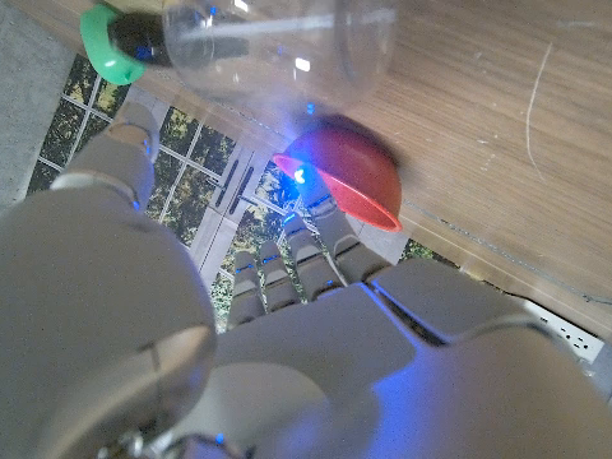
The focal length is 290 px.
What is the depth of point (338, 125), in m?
0.292
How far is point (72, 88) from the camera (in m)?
0.910
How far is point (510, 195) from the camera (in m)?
0.234
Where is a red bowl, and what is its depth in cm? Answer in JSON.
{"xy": [352, 172], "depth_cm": 25.5}
